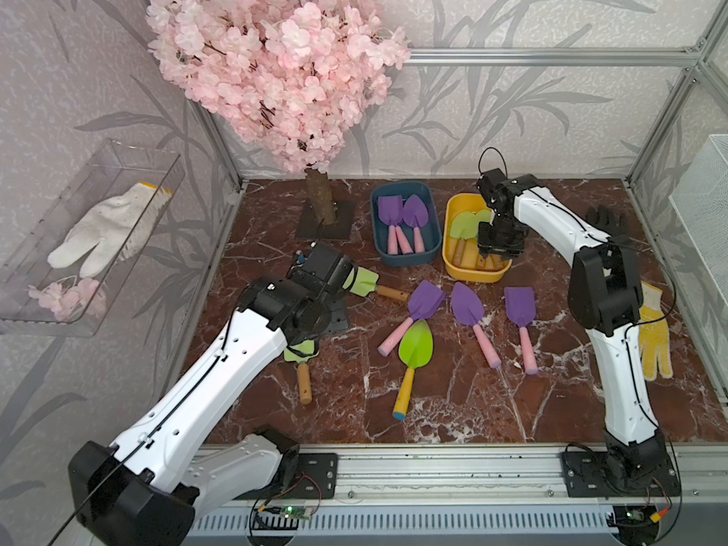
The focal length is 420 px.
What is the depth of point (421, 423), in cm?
81.4
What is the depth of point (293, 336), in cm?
52.0
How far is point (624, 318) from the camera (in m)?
0.636
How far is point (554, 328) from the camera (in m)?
0.937
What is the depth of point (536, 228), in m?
0.726
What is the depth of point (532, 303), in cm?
95.5
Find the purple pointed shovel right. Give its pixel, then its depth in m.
(415, 210), 1.135 m
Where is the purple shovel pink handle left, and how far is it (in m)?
(390, 208), 1.134 m
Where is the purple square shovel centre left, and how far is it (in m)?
(394, 221), 1.116 m
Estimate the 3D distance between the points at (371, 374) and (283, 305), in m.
0.440
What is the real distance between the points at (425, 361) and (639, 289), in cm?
45.5
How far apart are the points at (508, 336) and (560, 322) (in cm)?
12.8
